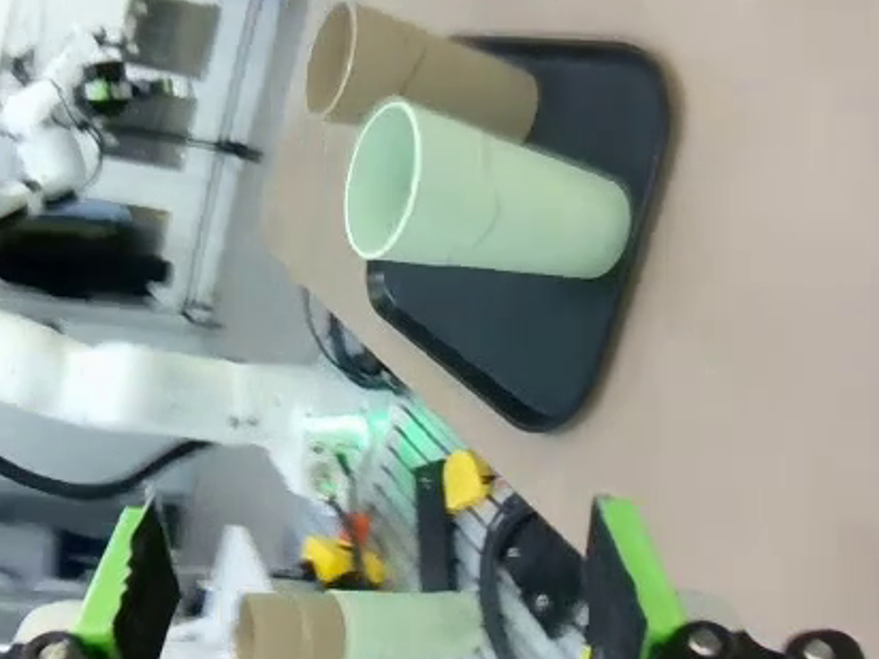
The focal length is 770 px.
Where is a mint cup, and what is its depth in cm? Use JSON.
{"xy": [440, 193], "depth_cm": 38.1}
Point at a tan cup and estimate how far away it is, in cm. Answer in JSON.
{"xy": [370, 58], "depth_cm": 47.9}
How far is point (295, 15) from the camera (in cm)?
379.7
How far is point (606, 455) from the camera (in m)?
0.450
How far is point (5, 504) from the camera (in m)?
4.238
